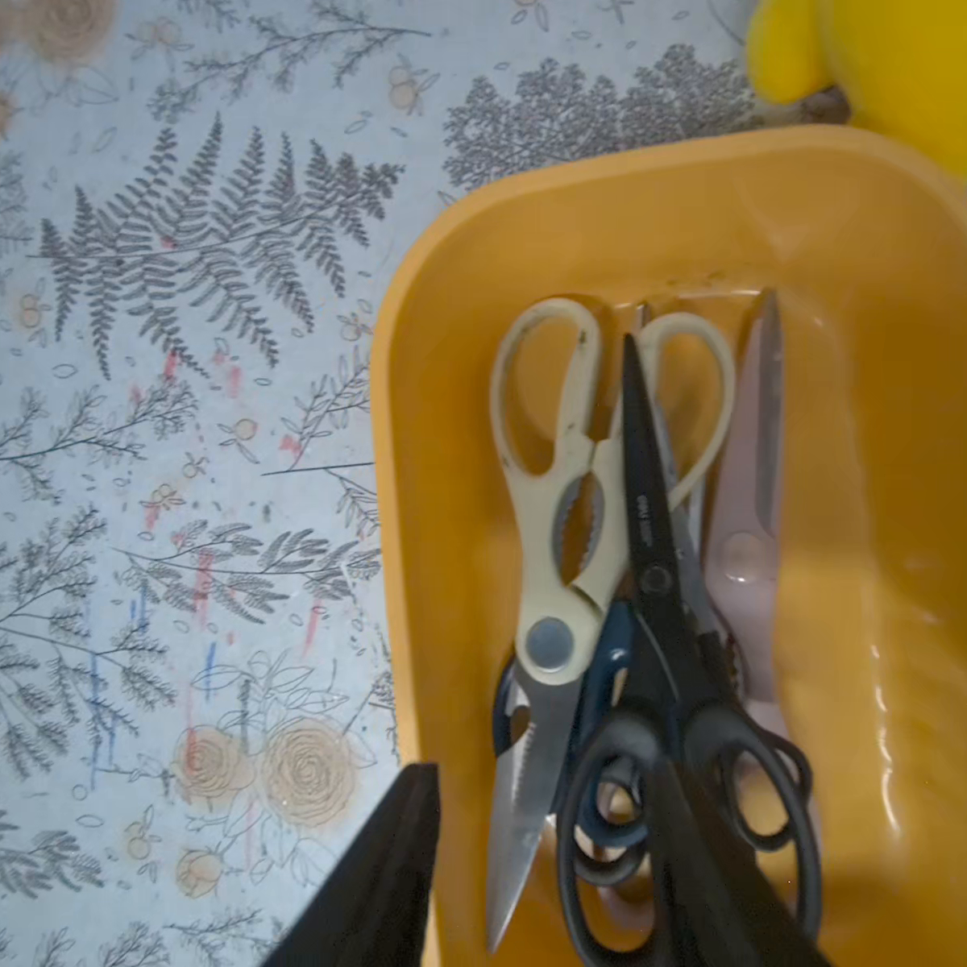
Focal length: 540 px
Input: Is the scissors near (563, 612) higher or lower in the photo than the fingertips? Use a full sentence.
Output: In the photo, the scissors near (563, 612) appears higher than the fingertips.
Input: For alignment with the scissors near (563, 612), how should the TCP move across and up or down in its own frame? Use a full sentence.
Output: Aligning the claw with the scissors near (563, 612) in the gripper frame takes 1 cm right and 2 cm down.
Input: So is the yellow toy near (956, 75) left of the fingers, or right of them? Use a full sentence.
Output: Horizontally, the yellow toy near (956, 75) is offset from the gripper to the right.
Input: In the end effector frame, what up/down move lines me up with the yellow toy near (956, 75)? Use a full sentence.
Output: Relative to where the jaws point in the wrist view, the yellow toy near (956, 75) is 11 cm up.
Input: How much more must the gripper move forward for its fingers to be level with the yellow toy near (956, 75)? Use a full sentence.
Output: The gripper's remaining advance to be level with the yellow toy near (956, 75) is 11 cm.
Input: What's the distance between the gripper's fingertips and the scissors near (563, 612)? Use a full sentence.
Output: The gap between the jaw tips and the scissors near (563, 612) is about 8 cm.
